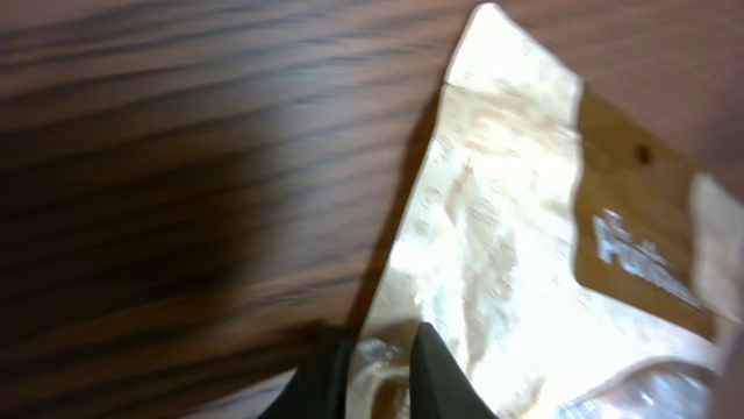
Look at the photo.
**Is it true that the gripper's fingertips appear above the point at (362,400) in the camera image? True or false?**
True.

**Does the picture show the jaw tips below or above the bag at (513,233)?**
Below.

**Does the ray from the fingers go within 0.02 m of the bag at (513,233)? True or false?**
False.

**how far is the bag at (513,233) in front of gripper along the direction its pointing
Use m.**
0.015 m.

